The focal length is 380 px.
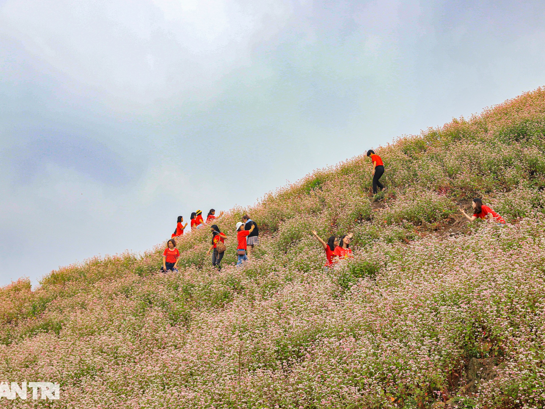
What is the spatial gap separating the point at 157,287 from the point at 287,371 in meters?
8.00

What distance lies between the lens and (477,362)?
5421 millimetres

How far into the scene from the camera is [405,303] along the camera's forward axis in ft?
21.3

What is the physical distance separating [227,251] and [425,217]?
767 cm

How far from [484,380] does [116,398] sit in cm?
611

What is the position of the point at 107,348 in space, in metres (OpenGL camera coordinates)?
(-4.01, -3.49, -9.29)

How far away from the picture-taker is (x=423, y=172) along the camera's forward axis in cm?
1519

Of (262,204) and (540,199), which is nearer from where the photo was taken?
(540,199)

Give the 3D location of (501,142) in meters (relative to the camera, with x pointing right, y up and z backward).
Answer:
(9.20, 2.48, -15.01)

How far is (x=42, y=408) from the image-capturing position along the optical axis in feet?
24.9

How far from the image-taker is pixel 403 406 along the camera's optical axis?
16.0ft

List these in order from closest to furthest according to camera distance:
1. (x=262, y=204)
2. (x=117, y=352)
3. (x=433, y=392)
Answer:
1. (x=433, y=392)
2. (x=117, y=352)
3. (x=262, y=204)

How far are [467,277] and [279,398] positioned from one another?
12.2 feet

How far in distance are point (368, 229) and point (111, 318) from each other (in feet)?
27.8

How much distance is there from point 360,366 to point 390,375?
43 centimetres

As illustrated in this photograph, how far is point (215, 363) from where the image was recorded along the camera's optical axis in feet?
22.3

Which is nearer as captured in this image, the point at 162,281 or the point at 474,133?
the point at 162,281

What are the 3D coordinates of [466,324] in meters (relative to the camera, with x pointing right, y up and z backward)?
(2.90, -1.79, -5.60)

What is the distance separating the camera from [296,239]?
47.4 feet

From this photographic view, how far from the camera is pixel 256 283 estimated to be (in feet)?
36.9

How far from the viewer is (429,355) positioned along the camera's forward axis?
5486mm

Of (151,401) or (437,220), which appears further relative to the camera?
(437,220)

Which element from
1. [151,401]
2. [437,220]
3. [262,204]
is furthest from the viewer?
[262,204]
